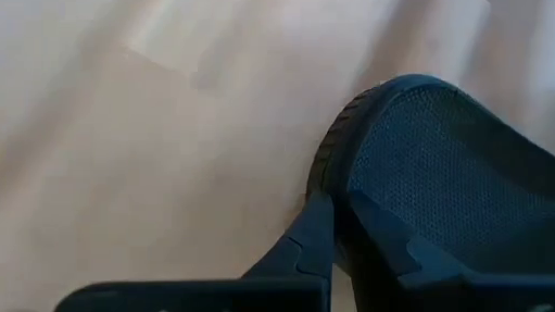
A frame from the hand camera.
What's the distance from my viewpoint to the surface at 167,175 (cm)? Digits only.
13.2
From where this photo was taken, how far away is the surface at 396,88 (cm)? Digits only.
13.5
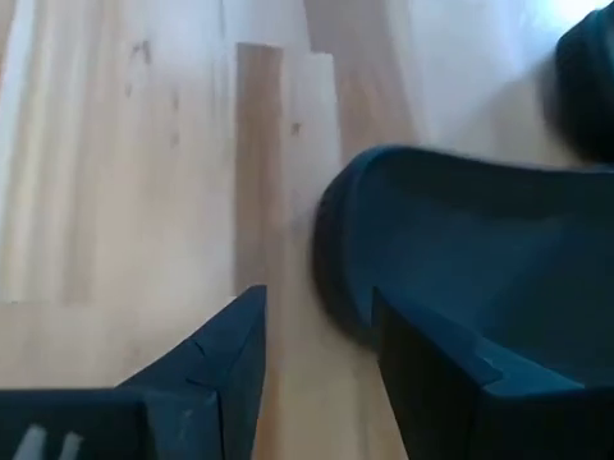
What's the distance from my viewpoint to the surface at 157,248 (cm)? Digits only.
14.3
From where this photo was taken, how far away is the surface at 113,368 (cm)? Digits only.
12.9
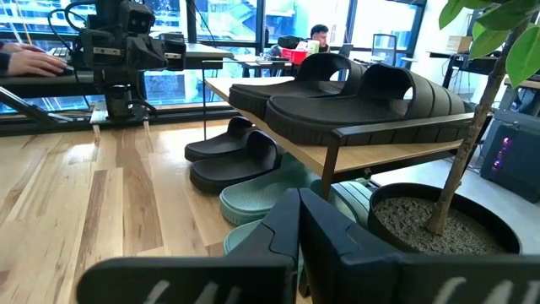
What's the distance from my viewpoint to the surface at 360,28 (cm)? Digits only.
439.2
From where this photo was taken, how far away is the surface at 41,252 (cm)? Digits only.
30.2
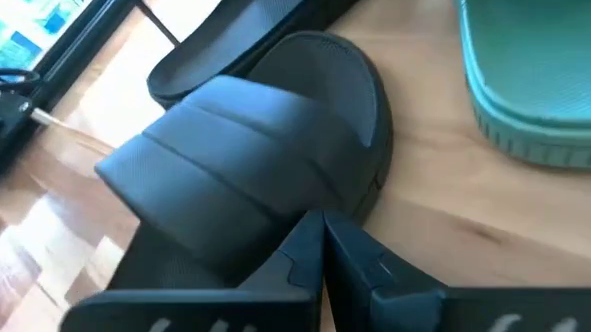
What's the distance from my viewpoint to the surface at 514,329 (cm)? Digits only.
3.6
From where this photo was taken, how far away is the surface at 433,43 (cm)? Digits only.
17.1
